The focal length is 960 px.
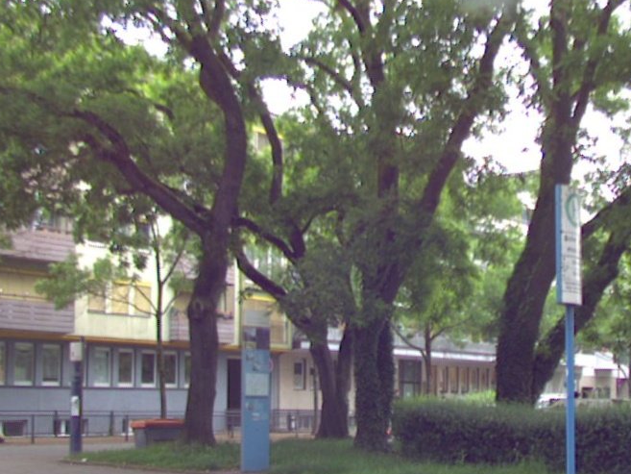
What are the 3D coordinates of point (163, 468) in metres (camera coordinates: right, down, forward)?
(-2.82, 4.18, 17.56)

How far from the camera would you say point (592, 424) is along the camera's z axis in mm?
14593

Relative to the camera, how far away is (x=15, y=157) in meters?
24.9

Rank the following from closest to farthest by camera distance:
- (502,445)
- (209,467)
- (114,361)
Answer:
(502,445) → (209,467) → (114,361)

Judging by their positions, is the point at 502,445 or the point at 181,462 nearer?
the point at 502,445

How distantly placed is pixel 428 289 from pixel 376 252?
182 inches

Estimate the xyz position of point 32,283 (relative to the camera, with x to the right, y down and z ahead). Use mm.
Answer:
(-11656, 1903, 40211)

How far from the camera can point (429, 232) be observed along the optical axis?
18.2 metres

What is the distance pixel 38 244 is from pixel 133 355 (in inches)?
300

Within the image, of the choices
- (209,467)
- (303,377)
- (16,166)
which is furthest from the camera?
(303,377)

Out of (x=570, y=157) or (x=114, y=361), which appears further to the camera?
(x=114, y=361)

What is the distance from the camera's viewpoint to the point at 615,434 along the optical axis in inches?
562

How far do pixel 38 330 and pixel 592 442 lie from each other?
28.9 metres

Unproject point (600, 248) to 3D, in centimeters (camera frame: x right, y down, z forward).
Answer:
(661, 27, 2207)

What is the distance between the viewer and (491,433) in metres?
15.8

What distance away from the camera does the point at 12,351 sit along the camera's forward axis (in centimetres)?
3979

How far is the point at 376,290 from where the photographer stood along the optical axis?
20.1 m

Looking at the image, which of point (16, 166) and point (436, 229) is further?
point (16, 166)

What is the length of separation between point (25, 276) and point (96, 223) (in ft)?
33.2

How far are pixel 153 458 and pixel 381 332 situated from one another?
17.5 ft

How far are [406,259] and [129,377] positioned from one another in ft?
110

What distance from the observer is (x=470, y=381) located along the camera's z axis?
214ft

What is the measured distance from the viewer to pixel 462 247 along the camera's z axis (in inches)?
771
